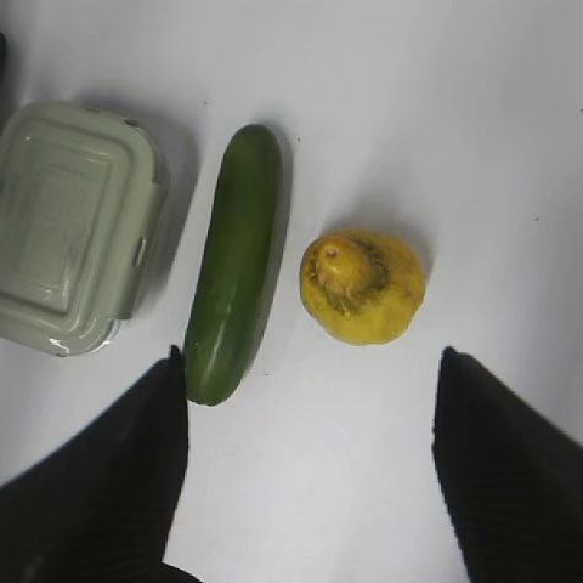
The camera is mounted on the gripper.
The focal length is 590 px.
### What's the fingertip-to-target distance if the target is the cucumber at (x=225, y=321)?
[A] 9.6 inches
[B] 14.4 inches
A

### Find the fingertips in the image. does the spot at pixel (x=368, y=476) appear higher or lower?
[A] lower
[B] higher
A

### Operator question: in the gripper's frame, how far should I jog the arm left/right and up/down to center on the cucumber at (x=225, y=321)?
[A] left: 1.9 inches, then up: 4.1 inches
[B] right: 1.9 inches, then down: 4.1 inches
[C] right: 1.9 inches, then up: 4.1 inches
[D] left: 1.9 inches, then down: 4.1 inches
D

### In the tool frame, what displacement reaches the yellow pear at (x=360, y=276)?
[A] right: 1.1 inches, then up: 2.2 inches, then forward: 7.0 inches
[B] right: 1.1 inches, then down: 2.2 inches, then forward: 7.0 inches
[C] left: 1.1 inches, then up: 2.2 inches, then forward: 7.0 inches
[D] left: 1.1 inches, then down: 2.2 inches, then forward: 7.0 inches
B

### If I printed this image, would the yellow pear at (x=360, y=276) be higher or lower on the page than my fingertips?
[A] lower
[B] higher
B

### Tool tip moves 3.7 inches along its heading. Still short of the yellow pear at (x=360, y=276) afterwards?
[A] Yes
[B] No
A

